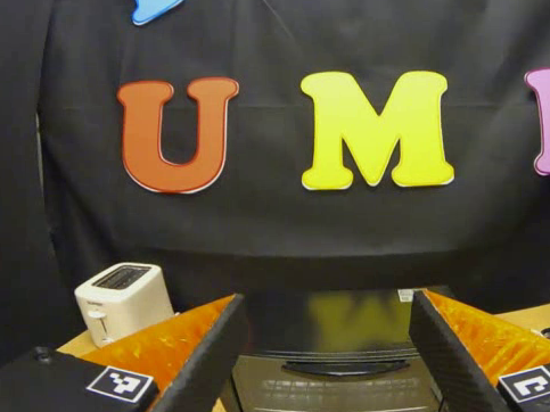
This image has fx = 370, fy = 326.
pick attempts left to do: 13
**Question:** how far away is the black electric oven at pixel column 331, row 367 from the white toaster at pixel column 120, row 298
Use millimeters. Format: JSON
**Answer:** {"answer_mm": 389}

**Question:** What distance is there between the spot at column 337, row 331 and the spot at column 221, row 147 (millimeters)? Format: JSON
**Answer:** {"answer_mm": 515}

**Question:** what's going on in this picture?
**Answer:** a gripper with two orange-lined fingers is facing a white toaster and a dark, shiny appliance, with big colorful letters on a black cloth behind them.

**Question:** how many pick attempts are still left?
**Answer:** there are 13 pick attempts left.

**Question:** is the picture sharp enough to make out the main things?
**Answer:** yeah, it's a bit soft and grainy but the main things are easy to make out.

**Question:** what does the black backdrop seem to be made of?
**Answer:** it looks like fabric, with some creases in it.

